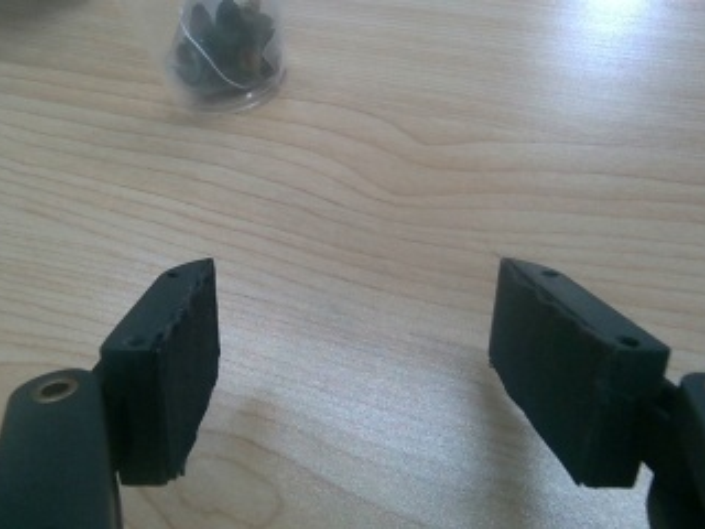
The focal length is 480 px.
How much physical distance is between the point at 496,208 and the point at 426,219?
0.84 inches

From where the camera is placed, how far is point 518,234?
14.2 cm

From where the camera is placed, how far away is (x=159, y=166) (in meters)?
0.17

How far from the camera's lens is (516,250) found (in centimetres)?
13.9

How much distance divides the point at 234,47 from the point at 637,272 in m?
0.14

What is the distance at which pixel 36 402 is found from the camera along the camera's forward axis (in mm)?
59

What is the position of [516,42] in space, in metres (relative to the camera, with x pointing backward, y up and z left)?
(-0.197, 0.089, -0.065)

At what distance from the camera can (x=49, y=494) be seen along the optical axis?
46 mm

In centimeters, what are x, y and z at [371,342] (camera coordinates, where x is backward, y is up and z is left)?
(-12.4, -2.0, -0.5)

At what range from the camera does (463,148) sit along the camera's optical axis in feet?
0.53

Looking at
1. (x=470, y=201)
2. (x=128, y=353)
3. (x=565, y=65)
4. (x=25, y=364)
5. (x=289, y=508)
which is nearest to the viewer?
(x=128, y=353)

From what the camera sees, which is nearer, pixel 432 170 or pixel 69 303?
pixel 69 303

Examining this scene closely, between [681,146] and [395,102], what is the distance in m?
0.09

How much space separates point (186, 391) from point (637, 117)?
168 mm

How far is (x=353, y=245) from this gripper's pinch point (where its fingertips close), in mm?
31

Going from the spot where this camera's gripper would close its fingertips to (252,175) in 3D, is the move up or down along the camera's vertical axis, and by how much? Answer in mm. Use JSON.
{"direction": "up", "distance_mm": 37}

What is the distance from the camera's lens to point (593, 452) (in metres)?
0.07

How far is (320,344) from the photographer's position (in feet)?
0.41

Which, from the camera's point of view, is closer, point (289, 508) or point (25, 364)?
point (289, 508)

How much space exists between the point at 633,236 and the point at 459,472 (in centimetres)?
8.4

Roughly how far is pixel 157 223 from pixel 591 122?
14.8 centimetres

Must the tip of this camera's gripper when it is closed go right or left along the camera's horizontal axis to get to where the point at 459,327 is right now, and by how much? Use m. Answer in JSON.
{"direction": "right", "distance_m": 0.027}

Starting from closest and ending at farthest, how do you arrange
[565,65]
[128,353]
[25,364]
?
1. [128,353]
2. [25,364]
3. [565,65]

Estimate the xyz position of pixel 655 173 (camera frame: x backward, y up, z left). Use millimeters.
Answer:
(-153, 28, -92)

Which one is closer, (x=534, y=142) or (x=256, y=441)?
(x=256, y=441)

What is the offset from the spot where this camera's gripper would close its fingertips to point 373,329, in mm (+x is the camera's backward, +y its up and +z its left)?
(-13, -10, -6)

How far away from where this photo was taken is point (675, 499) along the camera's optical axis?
0.212 feet
